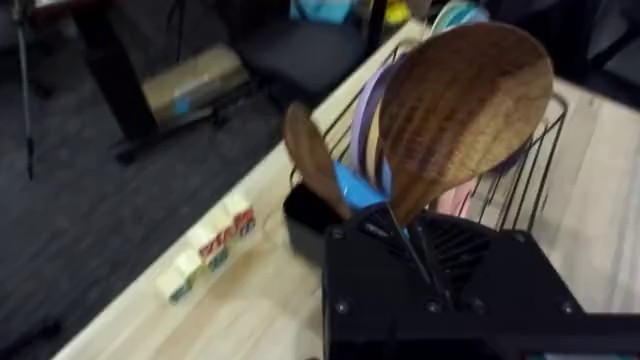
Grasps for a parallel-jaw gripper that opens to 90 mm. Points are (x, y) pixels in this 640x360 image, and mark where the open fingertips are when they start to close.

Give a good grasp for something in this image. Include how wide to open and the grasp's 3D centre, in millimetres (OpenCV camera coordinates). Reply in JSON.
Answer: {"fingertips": [[192, 220], [225, 264]], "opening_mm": 86, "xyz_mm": [-147, 78, 494]}

